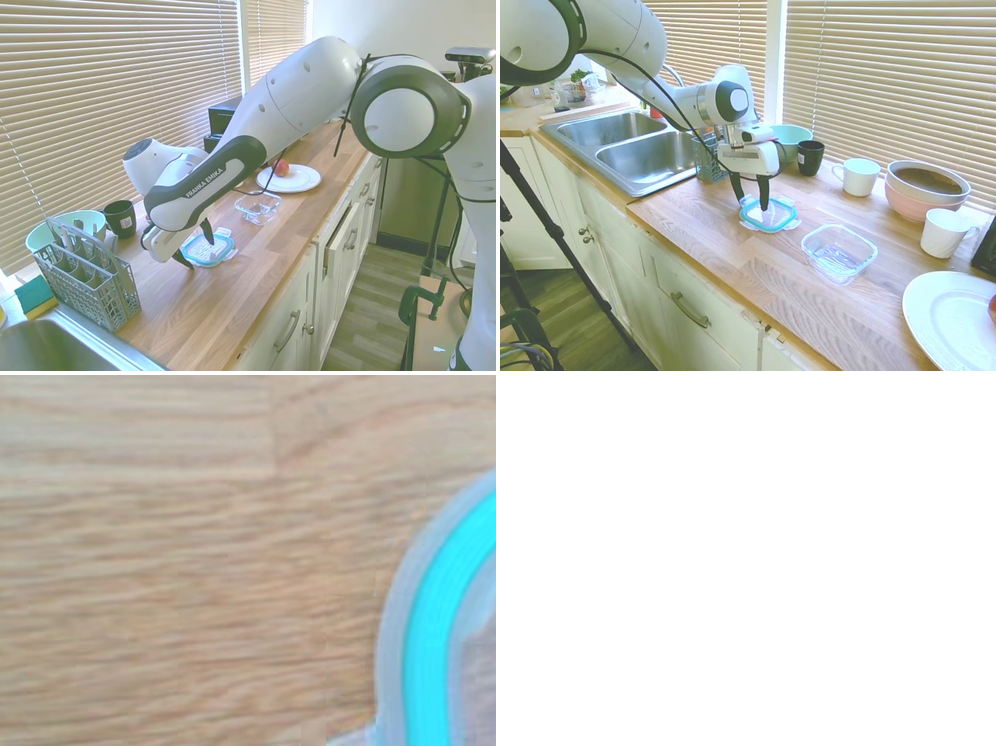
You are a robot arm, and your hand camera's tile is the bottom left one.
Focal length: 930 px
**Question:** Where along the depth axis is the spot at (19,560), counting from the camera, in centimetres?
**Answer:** about 14 centimetres

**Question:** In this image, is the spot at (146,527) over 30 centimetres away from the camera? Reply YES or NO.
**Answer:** NO

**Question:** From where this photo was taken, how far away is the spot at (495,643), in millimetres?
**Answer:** about 150 millimetres

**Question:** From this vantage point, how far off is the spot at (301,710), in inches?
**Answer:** about 6 inches

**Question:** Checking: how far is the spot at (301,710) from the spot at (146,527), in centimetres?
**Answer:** about 4 centimetres

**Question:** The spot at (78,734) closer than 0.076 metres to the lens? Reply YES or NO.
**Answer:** NO

